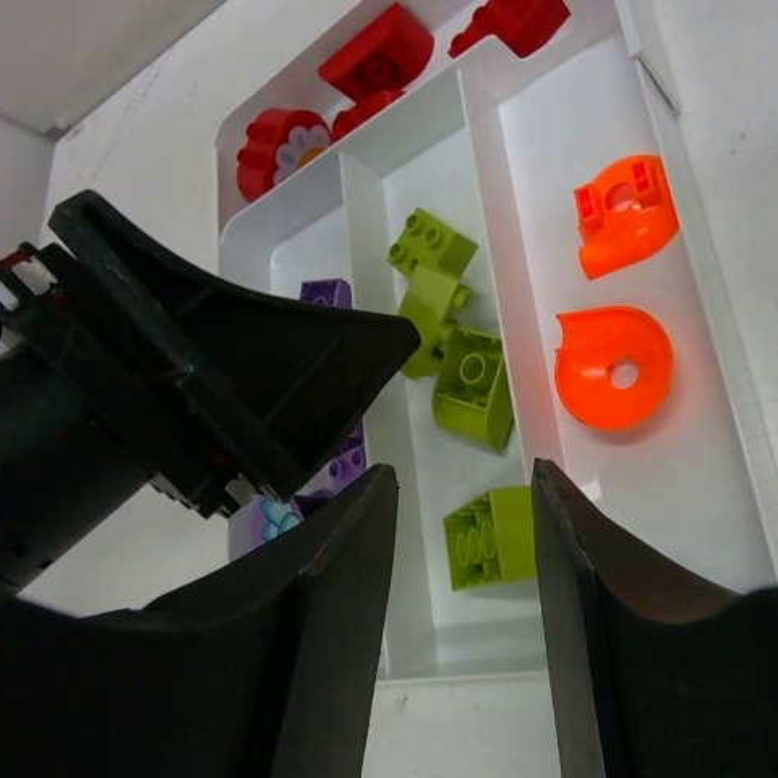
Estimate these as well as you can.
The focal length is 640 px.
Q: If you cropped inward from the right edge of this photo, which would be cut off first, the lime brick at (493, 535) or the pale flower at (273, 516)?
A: The lime brick
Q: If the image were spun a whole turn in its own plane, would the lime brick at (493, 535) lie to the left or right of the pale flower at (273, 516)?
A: Right
